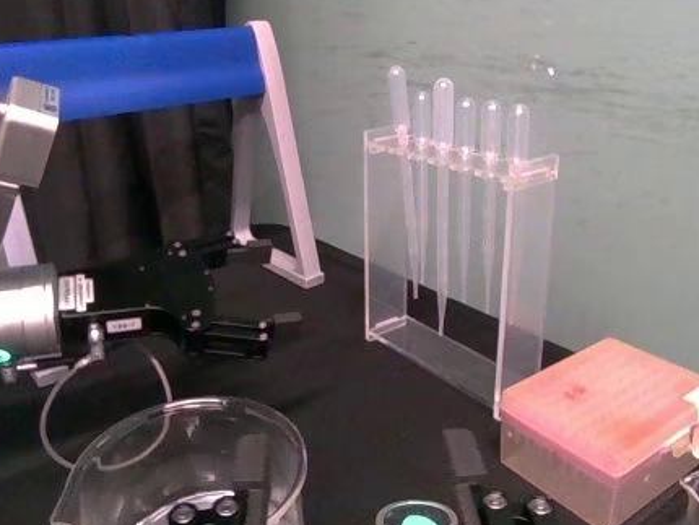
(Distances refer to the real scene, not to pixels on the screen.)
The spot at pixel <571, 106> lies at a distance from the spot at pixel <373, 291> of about 40.6 cm.
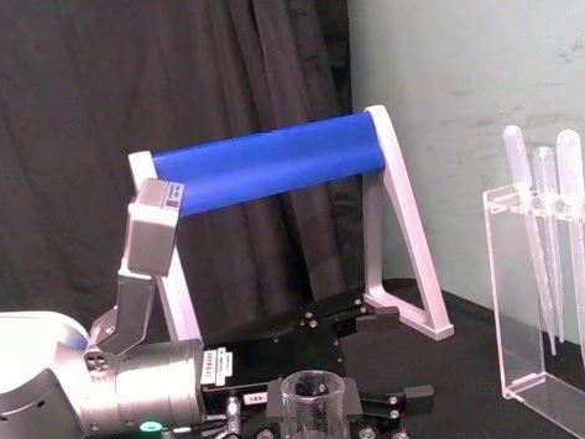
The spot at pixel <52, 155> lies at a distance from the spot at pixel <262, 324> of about 70.1 cm.
